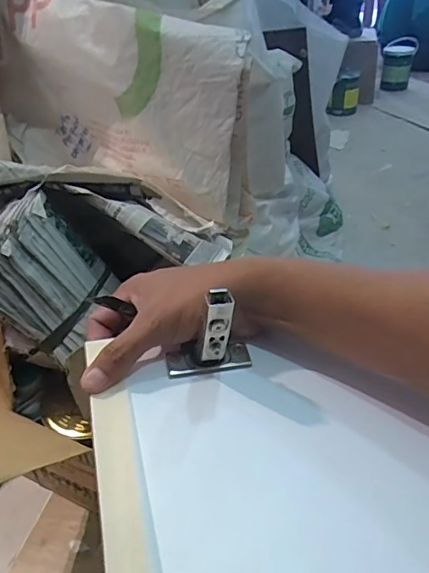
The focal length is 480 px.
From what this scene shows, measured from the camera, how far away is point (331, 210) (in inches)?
57.75

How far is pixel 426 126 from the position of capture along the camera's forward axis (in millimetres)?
2394

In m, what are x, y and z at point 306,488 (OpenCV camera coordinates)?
(0.056, 0.123, 0.288)

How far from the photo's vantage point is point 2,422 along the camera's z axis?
70.6cm

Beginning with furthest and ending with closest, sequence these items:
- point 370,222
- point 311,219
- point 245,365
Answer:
point 370,222, point 311,219, point 245,365

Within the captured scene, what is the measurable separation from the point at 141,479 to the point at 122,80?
2.031ft

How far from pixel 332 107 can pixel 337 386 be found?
2.405 m

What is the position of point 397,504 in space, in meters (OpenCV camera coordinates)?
(0.111, 0.132, 0.285)

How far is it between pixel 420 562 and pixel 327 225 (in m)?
1.258

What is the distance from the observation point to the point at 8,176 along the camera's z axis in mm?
663

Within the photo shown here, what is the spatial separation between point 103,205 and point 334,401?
0.470 m

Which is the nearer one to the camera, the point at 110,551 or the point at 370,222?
the point at 110,551

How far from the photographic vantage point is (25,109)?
2.985 feet

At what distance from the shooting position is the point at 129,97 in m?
0.740

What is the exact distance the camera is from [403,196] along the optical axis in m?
1.812

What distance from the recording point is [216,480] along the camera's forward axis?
0.940ft

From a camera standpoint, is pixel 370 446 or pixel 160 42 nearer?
pixel 370 446

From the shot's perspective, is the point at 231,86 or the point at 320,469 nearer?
the point at 320,469

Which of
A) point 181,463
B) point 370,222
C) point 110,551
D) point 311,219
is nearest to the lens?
point 110,551

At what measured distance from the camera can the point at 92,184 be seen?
0.715m

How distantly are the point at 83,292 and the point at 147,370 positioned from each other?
39.6 cm

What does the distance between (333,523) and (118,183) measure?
22.82 inches

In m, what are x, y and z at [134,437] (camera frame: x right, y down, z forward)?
(-0.050, 0.095, 0.299)
